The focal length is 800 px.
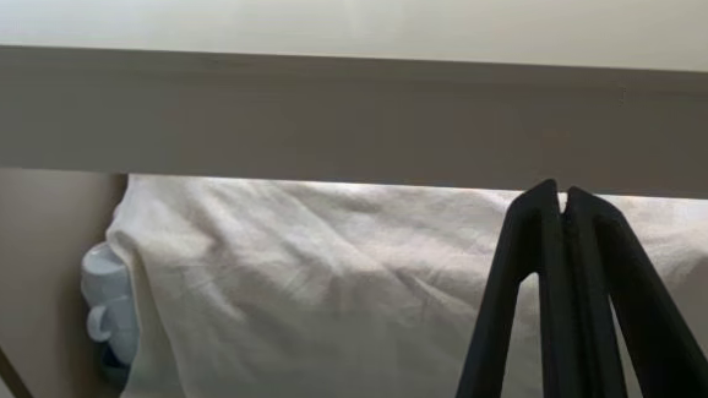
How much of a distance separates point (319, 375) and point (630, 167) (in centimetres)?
47.1

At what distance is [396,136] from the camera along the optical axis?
534 mm

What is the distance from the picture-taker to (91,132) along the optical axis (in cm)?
59.0

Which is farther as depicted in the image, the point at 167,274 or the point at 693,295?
the point at 167,274

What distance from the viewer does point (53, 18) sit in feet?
1.896

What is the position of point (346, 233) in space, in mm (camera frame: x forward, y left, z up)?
(857, 5, -37)

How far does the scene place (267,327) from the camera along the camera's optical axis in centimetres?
86.6

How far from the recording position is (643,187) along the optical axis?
51.6 cm

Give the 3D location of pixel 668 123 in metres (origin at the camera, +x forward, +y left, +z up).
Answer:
(0.481, -0.197, 0.048)

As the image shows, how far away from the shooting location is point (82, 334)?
3.019 ft

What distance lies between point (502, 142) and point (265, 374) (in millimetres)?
469

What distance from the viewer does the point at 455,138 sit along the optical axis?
52.5cm

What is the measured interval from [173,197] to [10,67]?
359mm

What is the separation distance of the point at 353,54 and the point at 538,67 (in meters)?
0.114

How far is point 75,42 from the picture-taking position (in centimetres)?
54.6

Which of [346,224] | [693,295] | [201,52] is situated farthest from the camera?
[346,224]

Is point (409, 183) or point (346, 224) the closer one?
point (409, 183)

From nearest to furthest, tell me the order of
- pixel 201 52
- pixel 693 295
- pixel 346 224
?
1. pixel 201 52
2. pixel 693 295
3. pixel 346 224

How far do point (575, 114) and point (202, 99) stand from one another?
0.240 meters

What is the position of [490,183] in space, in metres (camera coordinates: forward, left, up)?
(0.542, -0.094, 0.011)

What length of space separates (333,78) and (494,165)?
119 mm

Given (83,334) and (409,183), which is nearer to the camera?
(409,183)

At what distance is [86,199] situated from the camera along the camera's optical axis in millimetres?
927
